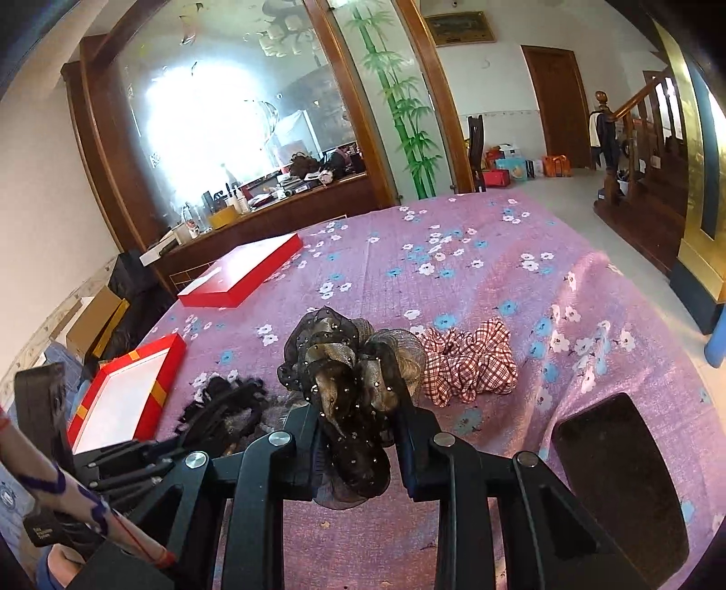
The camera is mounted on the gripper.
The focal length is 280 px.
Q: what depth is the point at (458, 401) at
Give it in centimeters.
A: 20.3
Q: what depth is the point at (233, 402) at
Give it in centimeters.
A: 19.3
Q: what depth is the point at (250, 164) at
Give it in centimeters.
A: 96.3
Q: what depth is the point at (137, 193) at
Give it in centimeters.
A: 105.0
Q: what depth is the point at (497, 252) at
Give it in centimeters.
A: 36.1
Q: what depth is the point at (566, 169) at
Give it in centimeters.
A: 272.8
